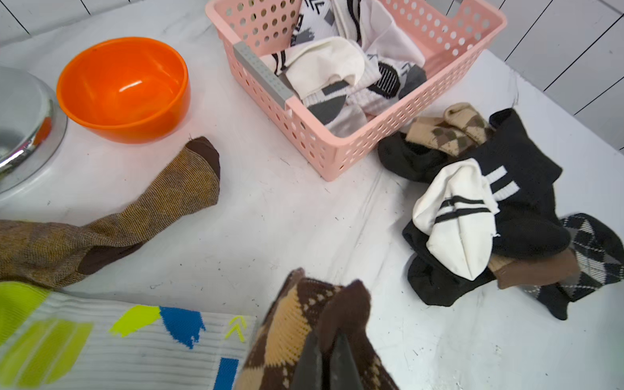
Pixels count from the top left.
Input: If you stretched a string from the spot at pixel (255, 16) straight to the brown argyle sock @ (284, 323), how long would it be? Tell me briefly.
Output: 12.9 inches or so.
Input: Tell me how far into the scene the brown argyle sock @ (284, 323) sits, measured from the camera. Tell me briefly.
Output: 3.5 inches, roughly.
Input: Looking at this photo, what's the depth of the spot at pixel (255, 16)? Tell me briefly.
Output: 12.2 inches from the camera.
Input: Who's farther from the camera here, the spot at pixel (561, 185) or the spot at pixel (413, 247)? Tell me briefly.
Output: Farther: the spot at pixel (561, 185)
Input: Depth of the spot at pixel (249, 379) from the viewer? Tell me briefly.
Output: Roughly 2.9 inches.
Input: How far does the camera sit from the spot at pixel (402, 243)? Tell me briefly.
Output: 10.7 inches, roughly.
Input: I want to know how far the spot at pixel (179, 183) is from the camera. Tell me briefly.
Output: Roughly 9.7 inches from the viewpoint.
